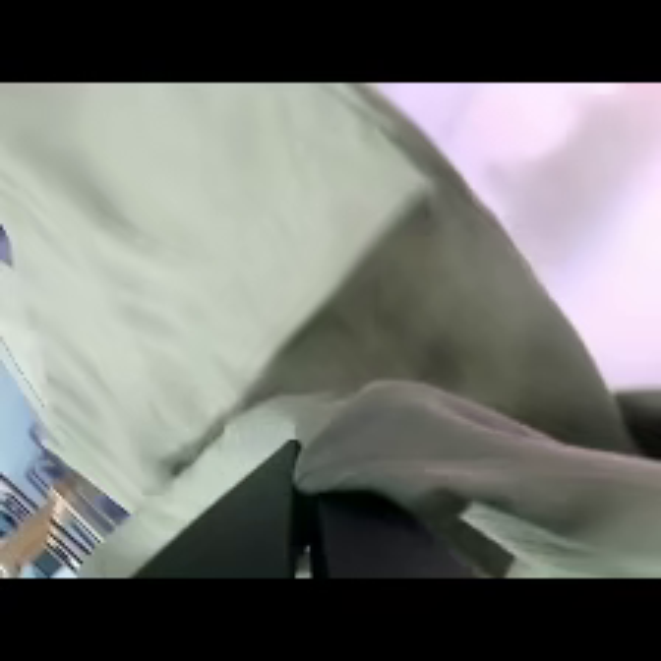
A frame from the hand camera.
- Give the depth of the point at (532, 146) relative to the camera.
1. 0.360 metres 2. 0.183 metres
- 2
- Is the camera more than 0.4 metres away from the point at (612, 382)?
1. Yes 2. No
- 2
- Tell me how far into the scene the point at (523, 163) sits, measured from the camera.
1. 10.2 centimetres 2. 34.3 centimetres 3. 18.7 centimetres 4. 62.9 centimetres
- 3
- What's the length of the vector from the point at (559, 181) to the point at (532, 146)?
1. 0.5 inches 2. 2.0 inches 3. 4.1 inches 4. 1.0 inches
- 1
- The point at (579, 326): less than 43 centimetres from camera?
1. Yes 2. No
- 1
